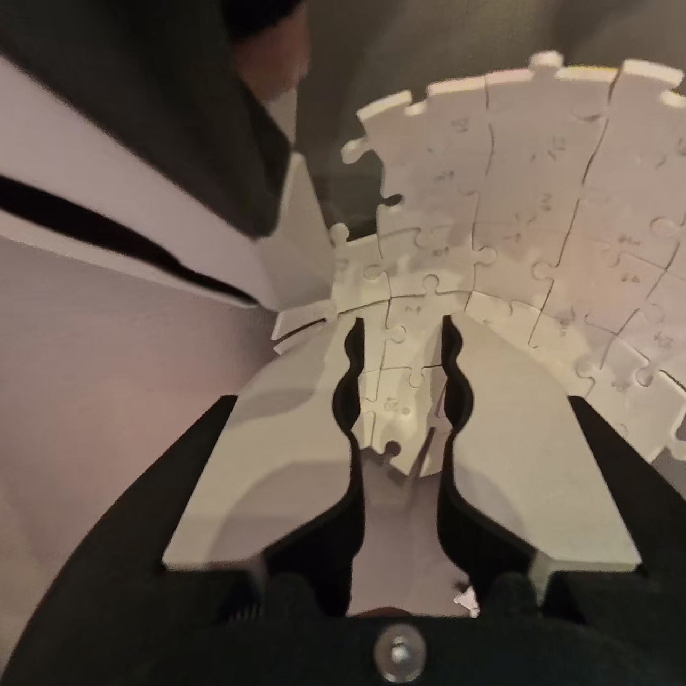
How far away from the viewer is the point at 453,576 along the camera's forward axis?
0.21 m

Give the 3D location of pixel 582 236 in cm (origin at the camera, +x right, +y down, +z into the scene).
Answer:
(6.5, -2.9, 10.8)

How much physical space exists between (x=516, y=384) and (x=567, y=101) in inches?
2.35

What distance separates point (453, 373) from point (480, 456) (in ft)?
0.09

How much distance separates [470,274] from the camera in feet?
0.44

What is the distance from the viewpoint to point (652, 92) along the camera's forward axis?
75 millimetres

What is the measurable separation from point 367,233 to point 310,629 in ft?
0.36

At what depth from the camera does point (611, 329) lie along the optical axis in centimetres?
11.8

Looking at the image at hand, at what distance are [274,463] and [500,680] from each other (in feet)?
0.16

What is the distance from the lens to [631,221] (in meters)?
0.10

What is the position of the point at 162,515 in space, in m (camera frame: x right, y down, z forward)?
(-0.027, 0.027, 0.073)

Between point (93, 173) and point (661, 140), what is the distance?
9.9 cm

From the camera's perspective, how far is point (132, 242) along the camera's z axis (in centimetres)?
8.3

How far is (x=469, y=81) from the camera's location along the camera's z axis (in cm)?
8.7

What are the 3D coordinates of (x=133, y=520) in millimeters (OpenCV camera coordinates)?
(-32, 28, 72)

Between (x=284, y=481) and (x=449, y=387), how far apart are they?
44 millimetres

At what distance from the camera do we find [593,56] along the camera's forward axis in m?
0.13

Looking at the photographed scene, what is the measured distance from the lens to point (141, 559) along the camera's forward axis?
6.7cm
